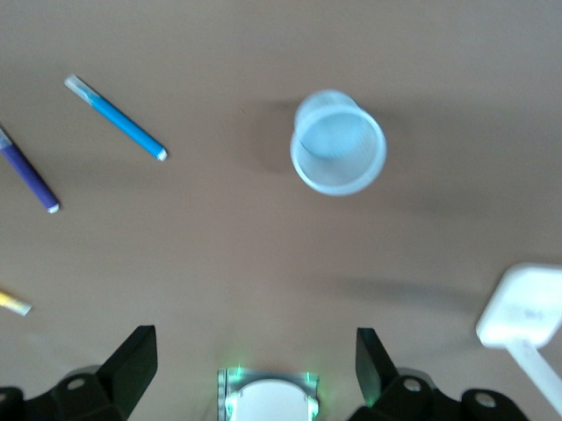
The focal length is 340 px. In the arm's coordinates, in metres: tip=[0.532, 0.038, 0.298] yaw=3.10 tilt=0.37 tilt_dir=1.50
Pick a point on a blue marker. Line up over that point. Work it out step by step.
Blue marker: at (100, 104)
Spot straight below the gripper: (274, 147)
Offset right in the picture ≈ -0.204 m
Offset up in the picture ≈ 0.057 m
Picture right, in the arm's axes = (cos(yaw), sin(yaw)) = (cos(3.10), sin(3.10)) = (-0.999, 0.042)
Picture up, in the arm's axes = (-sin(yaw), cos(yaw)) = (-0.042, -0.999)
Move = offset right × picture right + offset up × picture up = -0.204 × (-0.999, 0.042) + 0.057 × (-0.042, -0.999) = (0.201, -0.066) m
New position = tip + move = (0.532, 0.038) + (0.201, -0.066) = (0.733, -0.028) m
Length of the move = √(0.201² + (-0.066)²) = 0.212 m
Lined up already (within 0.02 m)? 0.212 ≥ 0.02, so no
